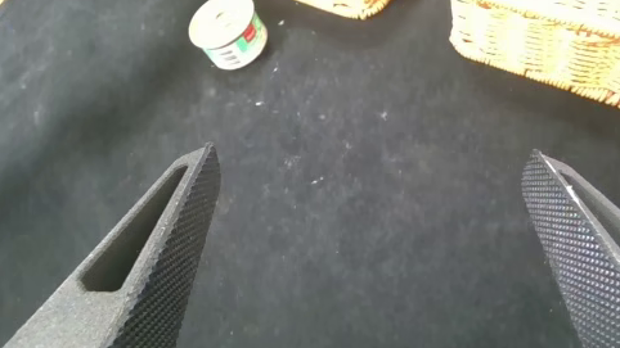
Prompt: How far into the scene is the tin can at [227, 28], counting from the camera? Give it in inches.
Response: Approximately 15.2 inches.

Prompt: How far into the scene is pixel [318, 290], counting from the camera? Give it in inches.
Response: Approximately 11.5 inches.

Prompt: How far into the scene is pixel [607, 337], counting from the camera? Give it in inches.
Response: Approximately 3.1 inches.

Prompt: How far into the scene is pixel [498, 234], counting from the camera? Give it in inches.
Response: Approximately 10.2 inches.

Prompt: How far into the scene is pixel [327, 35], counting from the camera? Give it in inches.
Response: Approximately 15.2 inches.

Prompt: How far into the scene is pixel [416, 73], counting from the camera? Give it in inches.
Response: Approximately 13.0 inches.

